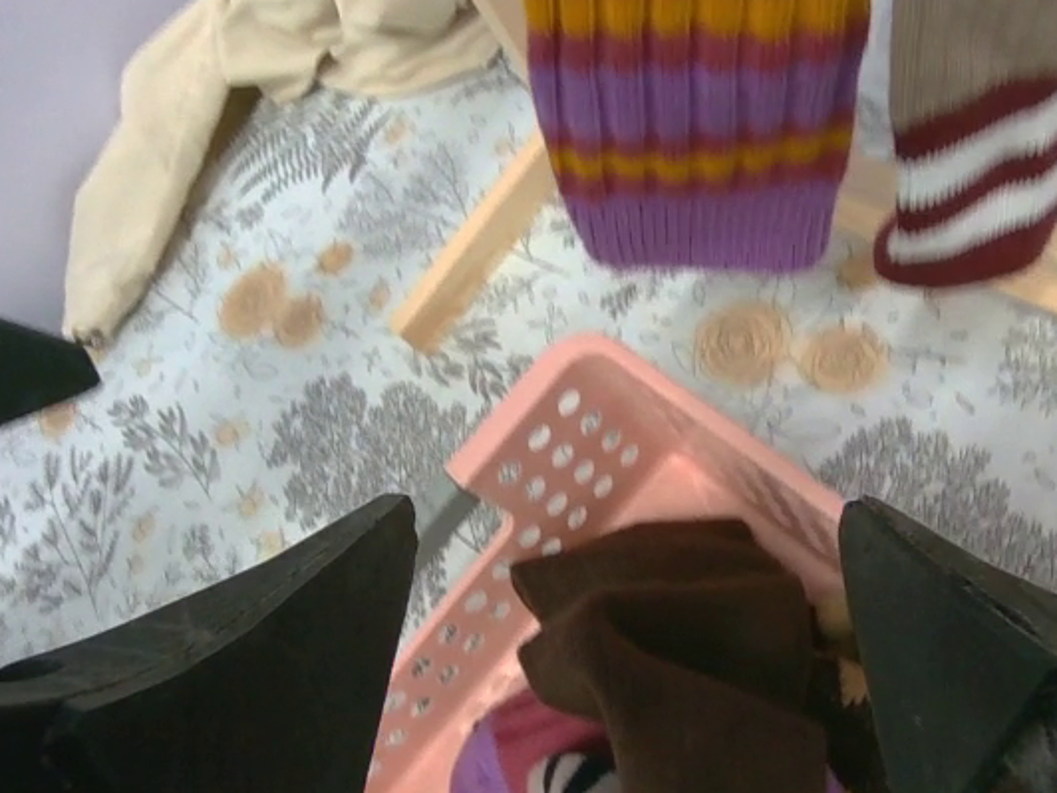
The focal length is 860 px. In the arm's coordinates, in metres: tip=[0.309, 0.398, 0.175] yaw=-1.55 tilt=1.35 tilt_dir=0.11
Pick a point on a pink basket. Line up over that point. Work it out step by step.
Pink basket: at (601, 452)
Where the gripper would land: (754, 620)
Gap right in the picture ~ -0.059 m
Gap up in the picture ~ 0.070 m
Picture right, in the arm's axes = (cos(yaw), sin(yaw)) = (cos(-1.55), sin(-1.55)) = (0.021, -1.000)
Picture up, in the arm's axes = (-sin(yaw), cos(yaw)) = (1.000, 0.021)
Move = gap right * picture right + gap up * picture up = -0.059 * (0.021, -1.000) + 0.070 * (1.000, 0.021) = (0.069, 0.060) m
Target = tip + move = (0.309, 0.398) + (0.069, 0.060) = (0.378, 0.458) m
Length of the move = sqrt(0.069**2 + 0.060**2) = 0.091 m
Lined up to begin with (within 0.02 m)? 0.091 >= 0.02, so no
